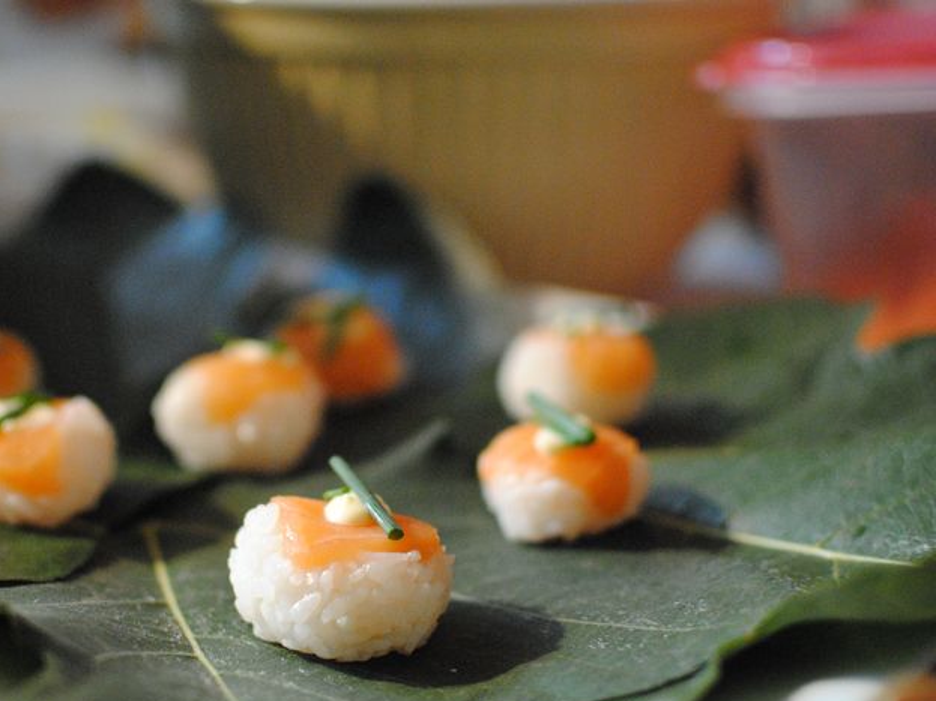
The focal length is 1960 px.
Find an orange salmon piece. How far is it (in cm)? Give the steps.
Pixel: (344, 539)
Endpoints: (281, 530), (442, 545)
Size in pixels = sqrt((442 - 281)**2 + (545 - 530)**2) = 162 px
Actual size ~ 2.6 cm
Depth = focal length * actual size / size in pixels = 1960 * 2.6 / 162 = 31.5 cm
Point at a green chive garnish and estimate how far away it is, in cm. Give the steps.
Pixel: (367, 497)
Endpoints: (331, 457), (400, 538)
Size in pixels = sqrt((400 - 331)**2 + (538 - 457)**2) = 106 px
Actual size ~ 1.7 cm
Depth = focal length * actual size / size in pixels = 1960 * 1.7 / 106 = 31.4 cm
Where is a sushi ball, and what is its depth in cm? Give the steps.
Pixel: (338, 578)
Endpoints: (229, 559), (448, 599)
Size in pixels = sqrt((448 - 229)**2 + (599 - 559)**2) = 223 px
Actual size ~ 3.5 cm
Depth = focal length * actual size / size in pixels = 1960 * 3.5 / 223 = 30.8 cm
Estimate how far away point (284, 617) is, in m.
0.31
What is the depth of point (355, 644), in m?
0.31
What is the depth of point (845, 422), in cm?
38.3
